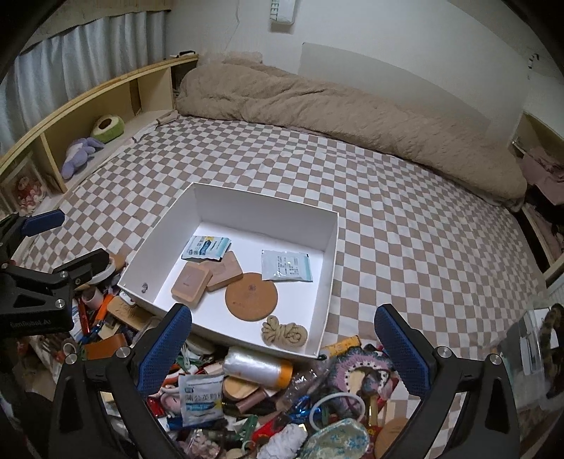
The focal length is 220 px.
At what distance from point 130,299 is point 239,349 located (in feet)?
0.733

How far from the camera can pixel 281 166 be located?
25.77 inches

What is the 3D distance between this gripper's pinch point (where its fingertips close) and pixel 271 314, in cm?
25.6

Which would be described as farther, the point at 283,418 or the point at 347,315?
the point at 347,315

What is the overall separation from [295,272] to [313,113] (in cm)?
72.5

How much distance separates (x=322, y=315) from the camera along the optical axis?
28.5 cm

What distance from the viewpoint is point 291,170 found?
0.646 metres

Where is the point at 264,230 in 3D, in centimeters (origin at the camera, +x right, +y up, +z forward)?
(-4.1, 2.7, 46.4)

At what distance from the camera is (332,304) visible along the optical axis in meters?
0.391

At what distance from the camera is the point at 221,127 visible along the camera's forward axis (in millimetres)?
803

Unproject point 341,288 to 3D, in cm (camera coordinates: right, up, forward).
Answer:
(11.4, -9.2, 41.5)

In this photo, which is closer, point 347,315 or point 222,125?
point 347,315

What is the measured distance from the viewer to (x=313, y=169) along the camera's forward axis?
26.18 inches

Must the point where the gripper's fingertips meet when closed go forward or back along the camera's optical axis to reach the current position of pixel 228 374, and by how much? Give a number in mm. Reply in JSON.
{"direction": "forward", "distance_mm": 105}

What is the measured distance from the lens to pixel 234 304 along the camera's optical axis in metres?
0.366

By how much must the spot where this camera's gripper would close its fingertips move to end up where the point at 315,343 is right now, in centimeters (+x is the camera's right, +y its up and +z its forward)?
(4.0, -9.3, 13.0)

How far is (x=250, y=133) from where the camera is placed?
2.610 feet

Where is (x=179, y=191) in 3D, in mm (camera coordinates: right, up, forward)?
(-292, 144, 550)

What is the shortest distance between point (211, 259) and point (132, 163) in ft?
1.744

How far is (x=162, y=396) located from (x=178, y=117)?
3.522 feet

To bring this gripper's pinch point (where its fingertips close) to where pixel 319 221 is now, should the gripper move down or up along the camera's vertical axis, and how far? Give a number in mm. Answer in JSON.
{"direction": "up", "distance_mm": 77}

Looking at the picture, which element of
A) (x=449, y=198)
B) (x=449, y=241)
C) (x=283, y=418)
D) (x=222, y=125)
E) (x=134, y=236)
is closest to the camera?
(x=283, y=418)

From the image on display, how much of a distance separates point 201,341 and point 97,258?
21.4 centimetres

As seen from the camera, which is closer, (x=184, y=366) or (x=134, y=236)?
(x=184, y=366)

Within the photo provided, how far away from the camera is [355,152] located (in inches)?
30.61

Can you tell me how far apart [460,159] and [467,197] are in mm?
173

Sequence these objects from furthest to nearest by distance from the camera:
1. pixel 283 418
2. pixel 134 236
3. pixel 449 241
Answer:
pixel 449 241
pixel 134 236
pixel 283 418
